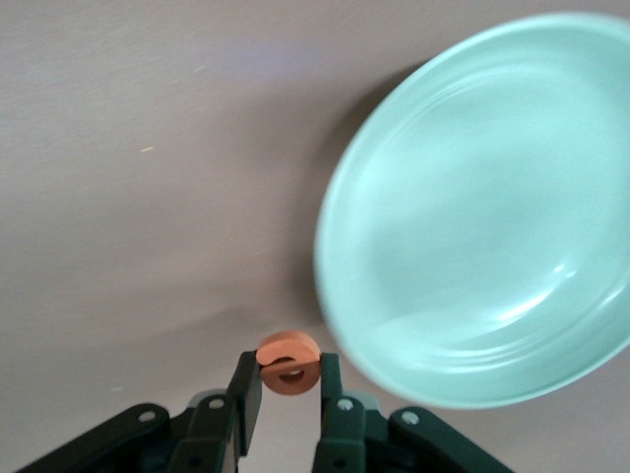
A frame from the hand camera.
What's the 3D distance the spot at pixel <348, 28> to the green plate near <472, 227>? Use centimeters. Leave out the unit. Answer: 11.6
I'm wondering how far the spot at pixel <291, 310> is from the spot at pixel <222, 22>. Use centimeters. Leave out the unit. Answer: 14.5
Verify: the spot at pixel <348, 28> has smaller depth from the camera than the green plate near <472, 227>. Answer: yes
